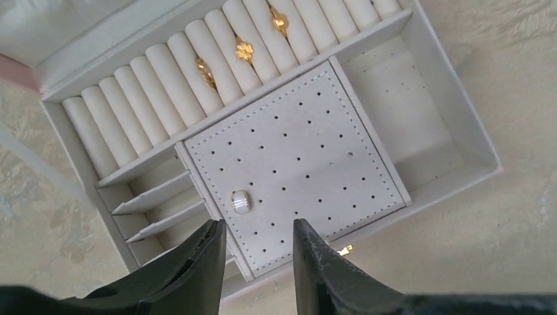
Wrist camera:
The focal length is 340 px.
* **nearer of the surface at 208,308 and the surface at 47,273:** the surface at 208,308
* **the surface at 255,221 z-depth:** 210 mm
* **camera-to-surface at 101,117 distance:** 225 mm
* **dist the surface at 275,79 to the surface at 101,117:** 118 mm
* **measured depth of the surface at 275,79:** 205 mm
